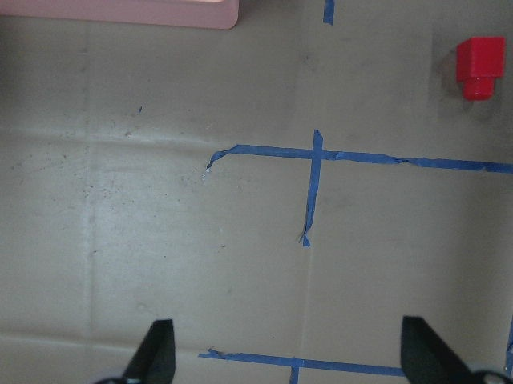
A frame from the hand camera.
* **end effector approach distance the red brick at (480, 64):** 8.3 inches.
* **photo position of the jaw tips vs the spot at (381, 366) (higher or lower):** Higher.
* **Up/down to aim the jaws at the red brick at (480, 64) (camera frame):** Up.
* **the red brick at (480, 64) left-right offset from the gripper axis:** Right 7.8 inches.
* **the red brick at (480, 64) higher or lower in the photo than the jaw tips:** Higher.
